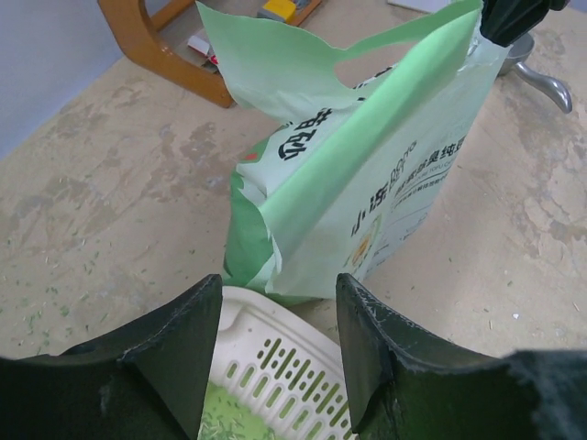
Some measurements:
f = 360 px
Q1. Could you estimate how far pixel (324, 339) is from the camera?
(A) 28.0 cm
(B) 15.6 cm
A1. A

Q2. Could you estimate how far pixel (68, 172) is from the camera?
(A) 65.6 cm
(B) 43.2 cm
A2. B

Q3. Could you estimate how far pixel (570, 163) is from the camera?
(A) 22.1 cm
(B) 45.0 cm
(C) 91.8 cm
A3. B

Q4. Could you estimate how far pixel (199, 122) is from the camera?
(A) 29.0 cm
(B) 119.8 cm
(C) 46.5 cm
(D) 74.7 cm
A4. C

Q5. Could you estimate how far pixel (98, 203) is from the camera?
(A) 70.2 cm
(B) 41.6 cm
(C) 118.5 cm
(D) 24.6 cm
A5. B

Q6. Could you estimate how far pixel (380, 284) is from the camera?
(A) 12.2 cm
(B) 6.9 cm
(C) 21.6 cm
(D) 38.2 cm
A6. D

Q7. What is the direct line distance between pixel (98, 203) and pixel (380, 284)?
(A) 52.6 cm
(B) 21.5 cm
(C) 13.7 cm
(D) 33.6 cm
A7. D

